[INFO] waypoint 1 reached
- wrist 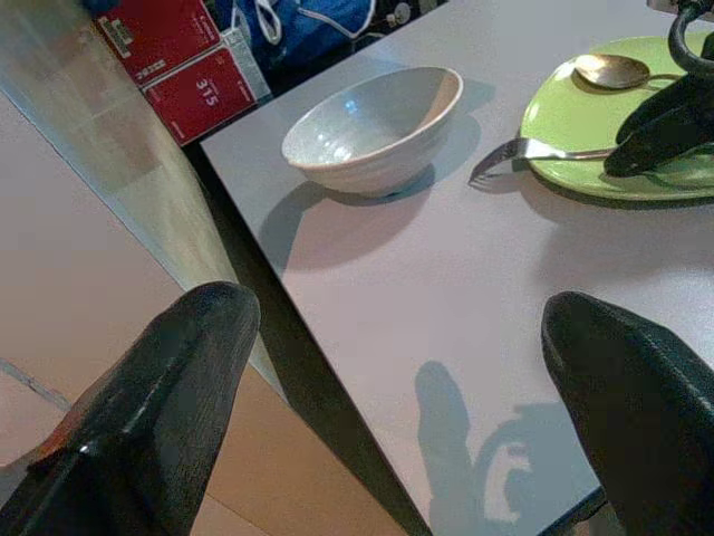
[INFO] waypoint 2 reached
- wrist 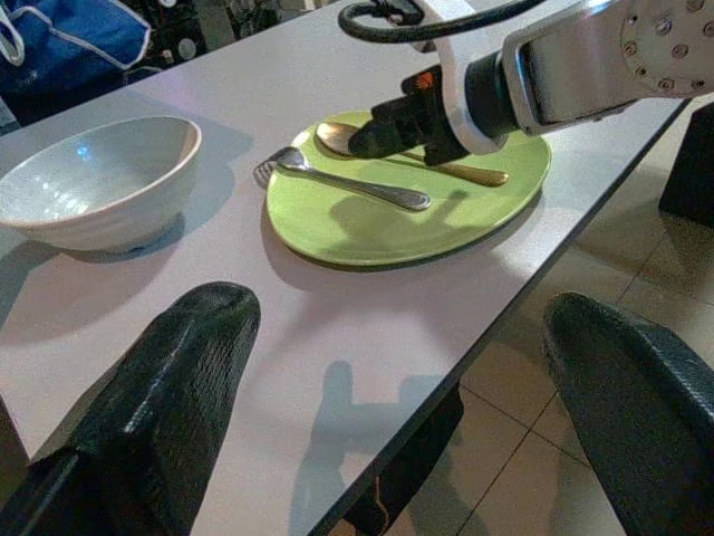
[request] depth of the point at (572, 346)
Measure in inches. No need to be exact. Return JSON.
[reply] {"estimate_in": 4}
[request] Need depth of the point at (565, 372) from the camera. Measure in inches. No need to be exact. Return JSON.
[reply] {"estimate_in": 4}
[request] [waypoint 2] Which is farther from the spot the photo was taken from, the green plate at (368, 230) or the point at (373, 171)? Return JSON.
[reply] {"estimate": "point at (373, 171)"}
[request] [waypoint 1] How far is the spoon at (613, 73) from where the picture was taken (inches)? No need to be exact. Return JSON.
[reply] {"estimate_in": 15}
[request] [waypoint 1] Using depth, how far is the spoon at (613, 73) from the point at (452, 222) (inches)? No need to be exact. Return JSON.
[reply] {"estimate_in": 8}
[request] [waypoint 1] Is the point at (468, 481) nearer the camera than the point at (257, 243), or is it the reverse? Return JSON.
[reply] {"estimate": "point at (468, 481)"}
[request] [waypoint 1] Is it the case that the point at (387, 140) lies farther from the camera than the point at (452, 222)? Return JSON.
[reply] {"estimate": true}
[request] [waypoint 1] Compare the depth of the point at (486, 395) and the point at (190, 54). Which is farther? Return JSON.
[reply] {"estimate": "point at (190, 54)"}
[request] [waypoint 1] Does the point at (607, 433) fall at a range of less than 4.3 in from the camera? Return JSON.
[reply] {"estimate": true}
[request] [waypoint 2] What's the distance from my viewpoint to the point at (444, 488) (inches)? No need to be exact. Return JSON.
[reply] {"estimate_in": 33}
